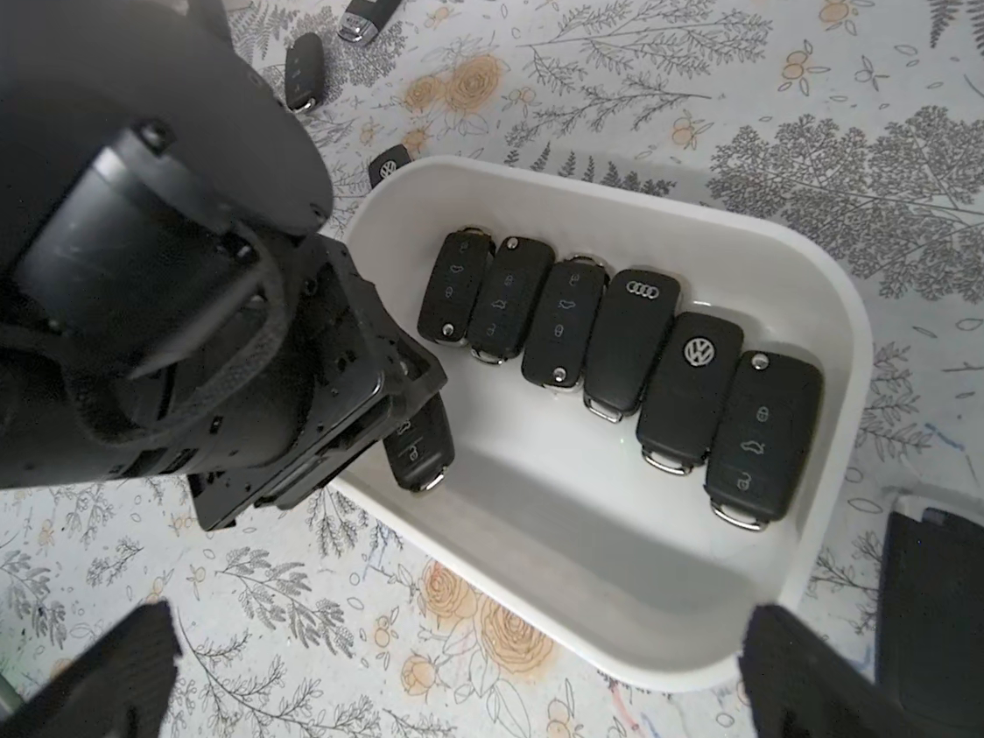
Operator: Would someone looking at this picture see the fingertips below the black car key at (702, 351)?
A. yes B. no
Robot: A
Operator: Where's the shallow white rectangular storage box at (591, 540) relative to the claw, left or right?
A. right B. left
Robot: A
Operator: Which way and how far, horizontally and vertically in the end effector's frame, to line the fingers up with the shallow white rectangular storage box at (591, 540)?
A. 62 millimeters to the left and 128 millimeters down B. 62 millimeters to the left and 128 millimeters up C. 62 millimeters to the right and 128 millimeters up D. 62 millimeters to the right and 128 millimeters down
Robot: D
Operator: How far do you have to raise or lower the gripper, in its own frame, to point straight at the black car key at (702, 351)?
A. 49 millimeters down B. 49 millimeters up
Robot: A
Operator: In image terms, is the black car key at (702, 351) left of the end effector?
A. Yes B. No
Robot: B
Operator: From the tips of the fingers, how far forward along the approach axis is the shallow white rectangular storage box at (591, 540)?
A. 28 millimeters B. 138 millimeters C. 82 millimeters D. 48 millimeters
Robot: B
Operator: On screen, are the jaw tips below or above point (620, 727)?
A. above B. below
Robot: A
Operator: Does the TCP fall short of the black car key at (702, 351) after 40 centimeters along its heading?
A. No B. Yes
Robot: A
